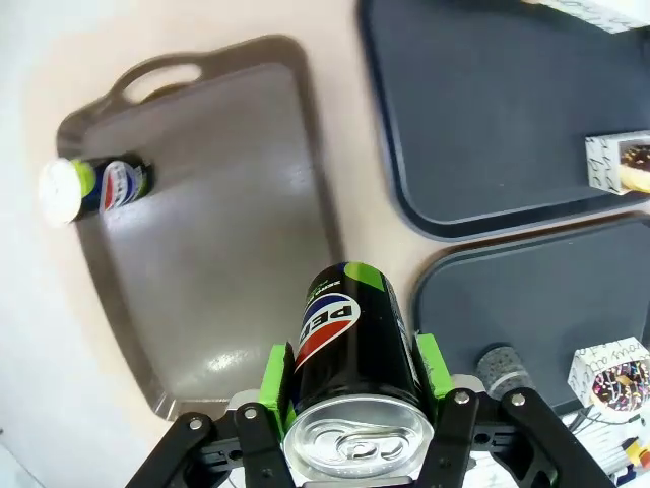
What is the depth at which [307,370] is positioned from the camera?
0.118 metres

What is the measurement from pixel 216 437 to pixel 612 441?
3.231 ft

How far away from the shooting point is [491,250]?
33.3 centimetres

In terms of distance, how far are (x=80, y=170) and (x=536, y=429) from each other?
0.993 ft

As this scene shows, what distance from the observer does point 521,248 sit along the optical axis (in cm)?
33.2

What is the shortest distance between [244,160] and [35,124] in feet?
0.962

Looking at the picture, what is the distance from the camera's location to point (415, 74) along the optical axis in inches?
11.51

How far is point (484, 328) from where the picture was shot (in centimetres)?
36.2

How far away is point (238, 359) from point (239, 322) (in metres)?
0.049

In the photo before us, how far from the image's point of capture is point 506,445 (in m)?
0.089

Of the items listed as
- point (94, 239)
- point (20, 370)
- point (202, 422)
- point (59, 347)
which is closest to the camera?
point (202, 422)

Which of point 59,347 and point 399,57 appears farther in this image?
point 59,347

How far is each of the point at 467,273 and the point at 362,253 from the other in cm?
10.7

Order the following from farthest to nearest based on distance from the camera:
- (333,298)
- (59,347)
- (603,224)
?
(59,347) > (603,224) > (333,298)

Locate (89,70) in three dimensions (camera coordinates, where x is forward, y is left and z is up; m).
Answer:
(0.312, 0.258, 0.195)

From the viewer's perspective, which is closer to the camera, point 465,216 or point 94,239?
point 465,216

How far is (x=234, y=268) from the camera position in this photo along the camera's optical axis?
1.189ft

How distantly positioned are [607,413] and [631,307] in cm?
13.5

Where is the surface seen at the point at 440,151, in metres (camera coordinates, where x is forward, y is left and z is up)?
(0.312, -0.103, 0.087)

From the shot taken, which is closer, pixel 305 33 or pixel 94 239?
pixel 305 33

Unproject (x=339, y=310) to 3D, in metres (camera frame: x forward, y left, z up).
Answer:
(0.145, -0.006, -0.024)

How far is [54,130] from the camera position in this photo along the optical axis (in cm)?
33.6

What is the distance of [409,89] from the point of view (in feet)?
0.975
